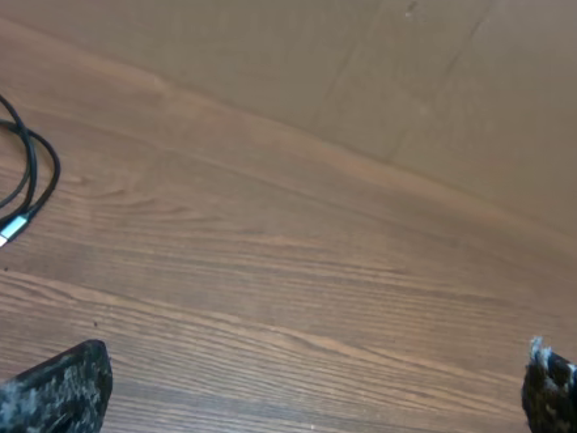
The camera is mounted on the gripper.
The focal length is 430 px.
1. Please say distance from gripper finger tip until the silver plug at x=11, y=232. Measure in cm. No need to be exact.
34 centimetres away.
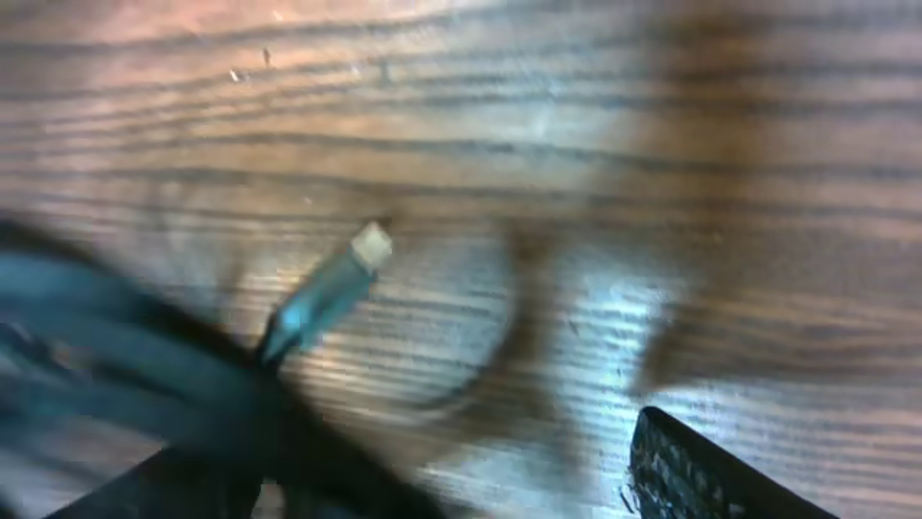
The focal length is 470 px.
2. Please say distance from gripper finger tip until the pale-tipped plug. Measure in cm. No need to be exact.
5 centimetres away.
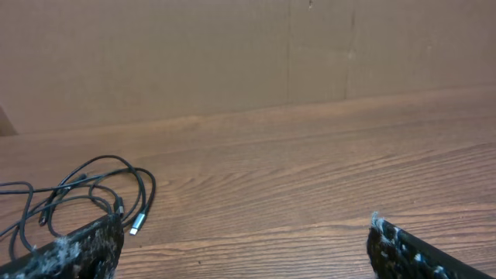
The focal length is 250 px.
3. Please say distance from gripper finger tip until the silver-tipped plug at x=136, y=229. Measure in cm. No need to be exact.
27 centimetres away.
